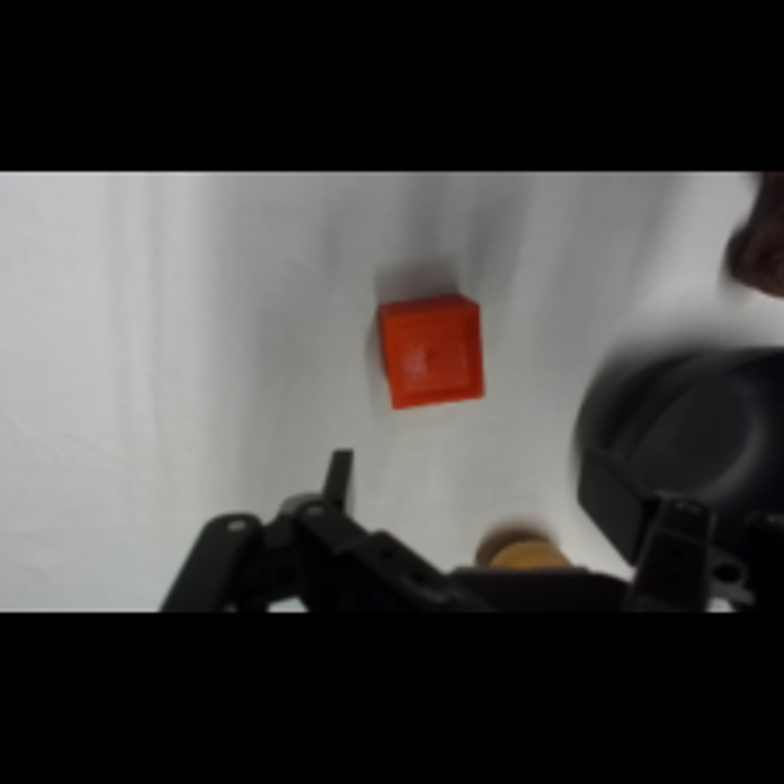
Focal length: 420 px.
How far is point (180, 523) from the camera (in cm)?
33.1
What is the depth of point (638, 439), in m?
0.270
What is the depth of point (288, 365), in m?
0.293
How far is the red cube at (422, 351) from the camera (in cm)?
24.1
